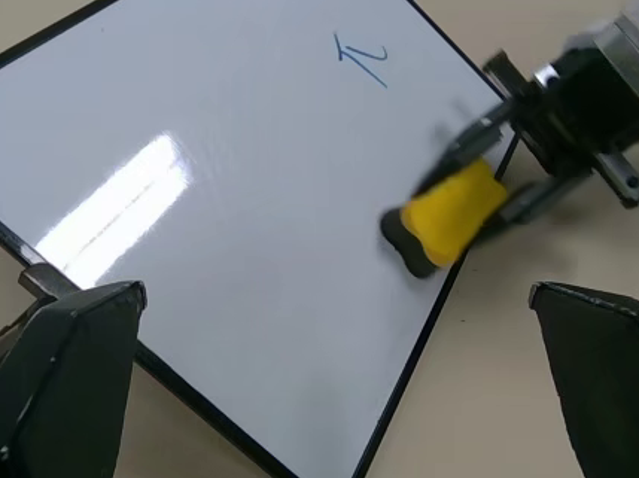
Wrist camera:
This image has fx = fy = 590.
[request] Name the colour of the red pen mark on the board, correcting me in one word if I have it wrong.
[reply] Blue
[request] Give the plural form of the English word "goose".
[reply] The plural of "goose" is "geese".
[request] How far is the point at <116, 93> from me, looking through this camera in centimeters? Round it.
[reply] about 22 cm
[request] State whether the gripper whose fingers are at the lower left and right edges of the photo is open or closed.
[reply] The gripper is open, with a wide gap between its fingers.
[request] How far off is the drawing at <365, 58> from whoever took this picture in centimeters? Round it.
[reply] about 31 cm
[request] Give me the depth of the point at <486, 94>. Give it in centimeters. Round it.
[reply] about 35 cm
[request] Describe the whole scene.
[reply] A white board with black edges lies on a beige surface, with a small blue mark drawn on it and a bright reflection on its glossy face. On the right, a robotic gripper holds a yellow and black object against the board. Dark gripper fingers also show at the lower left and lower right edges of the photo.
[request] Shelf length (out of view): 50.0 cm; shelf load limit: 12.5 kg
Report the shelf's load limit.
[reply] The shelf's load limit is 12.5 kg.
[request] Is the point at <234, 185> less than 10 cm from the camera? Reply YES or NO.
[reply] NO
